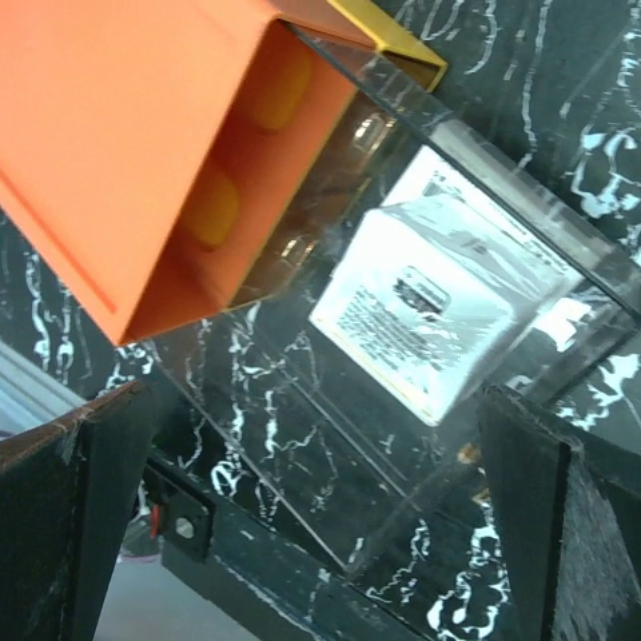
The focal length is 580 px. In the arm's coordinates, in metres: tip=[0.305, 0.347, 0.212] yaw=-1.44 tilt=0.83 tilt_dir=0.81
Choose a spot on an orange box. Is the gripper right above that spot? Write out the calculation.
Orange box: pixel (139, 114)
Going straight down, the gripper lands at: (397, 349)
Error right in the picture ≈ -0.114 m
Error up in the picture ≈ 0.078 m
Picture right, in the arm's axes = (cos(yaw), sin(yaw)) = (cos(-1.44), sin(-1.44)) = (0.130, -0.991)
Picture up, in the arm's axes = (-sin(yaw), cos(yaw)) = (0.991, 0.130)
Move = error right * picture right + error up * picture up = -0.114 * (0.130, -0.991) + 0.078 * (0.991, 0.130) = (0.062, 0.123) m
Target = tip + move = (0.305, 0.347) + (0.062, 0.123) = (0.367, 0.470) m
Length of the move = sqrt(0.062^2 + 0.123^2) = 0.138 m
Lined up (within 0.02 m)? 0.138 >= 0.02, so no
